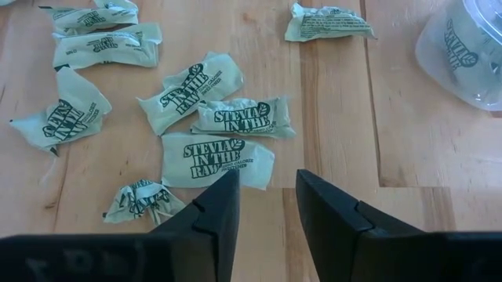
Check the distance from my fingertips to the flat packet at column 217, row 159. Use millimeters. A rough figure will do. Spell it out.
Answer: Thirty-nine millimetres
